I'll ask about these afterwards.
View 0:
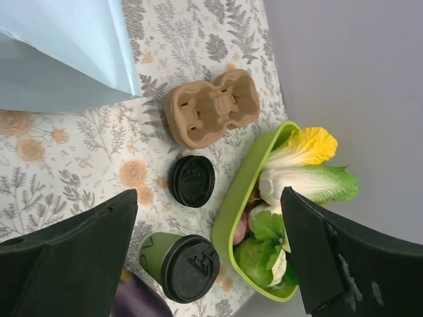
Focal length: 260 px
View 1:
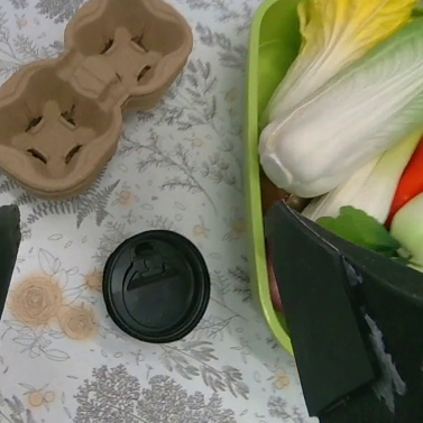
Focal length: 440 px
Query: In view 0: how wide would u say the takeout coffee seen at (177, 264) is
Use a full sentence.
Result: From the image, the width of the takeout coffee seen at (177, 264) is estimated at 8.6 centimetres.
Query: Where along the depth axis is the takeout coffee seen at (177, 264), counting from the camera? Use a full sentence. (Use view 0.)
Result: Measured from the camera, the takeout coffee seen at (177, 264) is 32.8 centimetres away.
